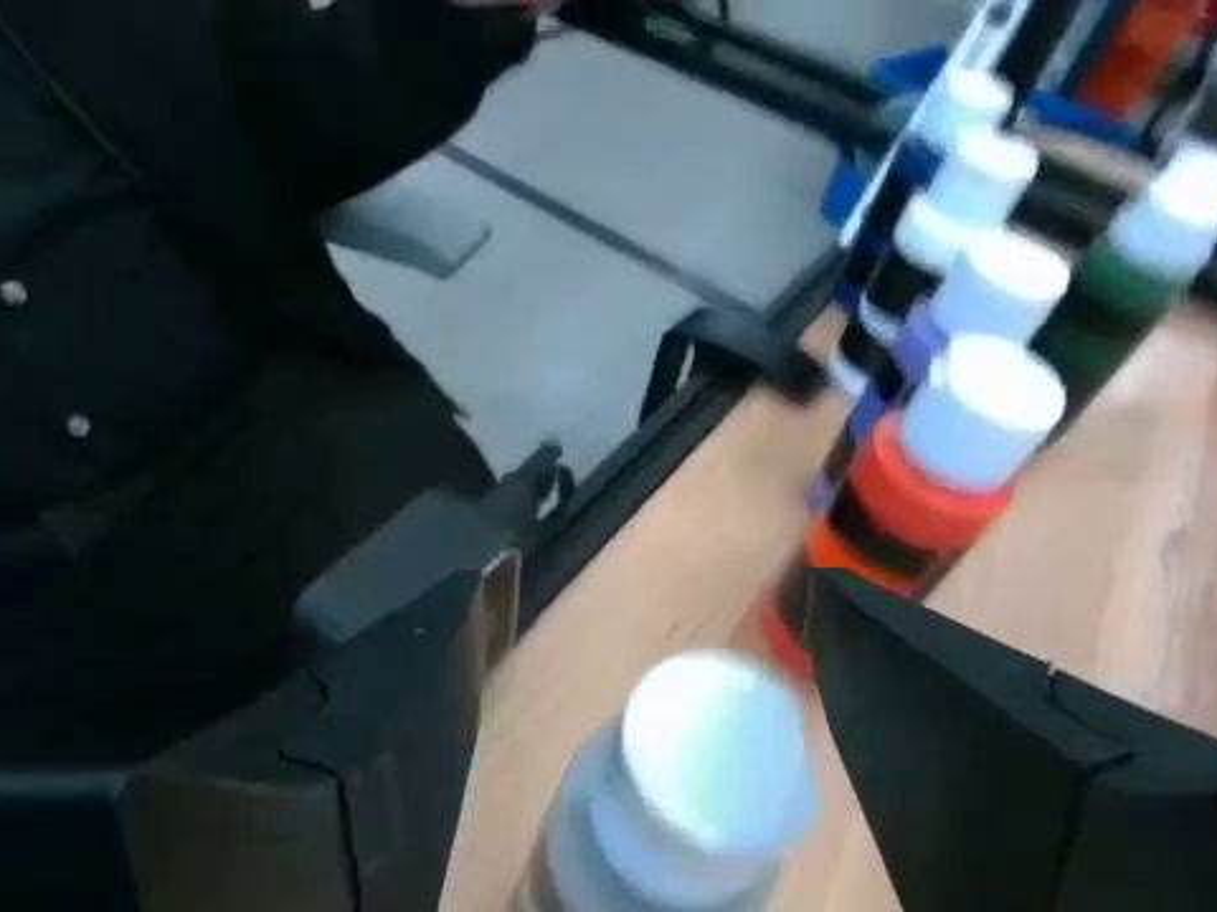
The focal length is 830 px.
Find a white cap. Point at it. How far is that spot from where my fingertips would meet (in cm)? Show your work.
Where the fingertips would meet: pixel (643, 600), depth ~ 10.9 cm
White cap: pixel (979, 416), depth ~ 16.4 cm
Ahead = object depth - fingertip depth = 16.4 - 10.9 = 5.5 cm
Right of the fingertips ~ 7.2 cm
Down from the fingertips ~ -2.7 cm
Straight-line distance = sqrt(ahead**2 + right**2 + down**2) = sqrt(5.5**2 + 7.2**2 + (-2.7)**2) = 9.5 cm
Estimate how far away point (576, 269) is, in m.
1.841
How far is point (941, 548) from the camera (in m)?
0.183
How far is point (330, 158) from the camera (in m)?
0.552
